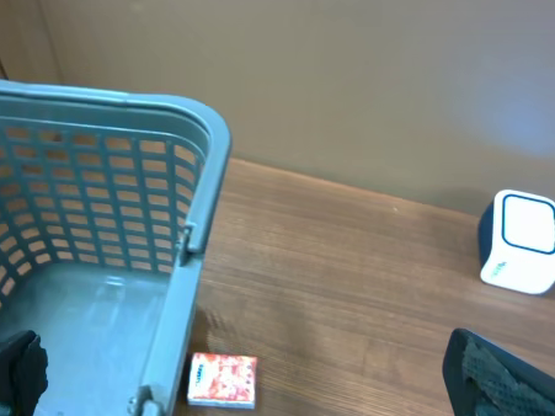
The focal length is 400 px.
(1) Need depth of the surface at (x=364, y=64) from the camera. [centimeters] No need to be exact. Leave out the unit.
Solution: 59
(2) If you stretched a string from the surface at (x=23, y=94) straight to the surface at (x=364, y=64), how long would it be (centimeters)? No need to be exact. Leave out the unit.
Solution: 44
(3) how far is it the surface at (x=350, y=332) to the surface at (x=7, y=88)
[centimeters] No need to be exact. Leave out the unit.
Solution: 47
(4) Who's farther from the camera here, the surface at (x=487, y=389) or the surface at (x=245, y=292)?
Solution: surface at (x=245, y=292)
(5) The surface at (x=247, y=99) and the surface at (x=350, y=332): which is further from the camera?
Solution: surface at (x=247, y=99)
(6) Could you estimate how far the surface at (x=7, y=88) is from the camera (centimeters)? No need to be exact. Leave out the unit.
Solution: 35
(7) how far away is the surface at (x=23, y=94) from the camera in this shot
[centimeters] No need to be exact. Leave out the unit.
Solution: 35
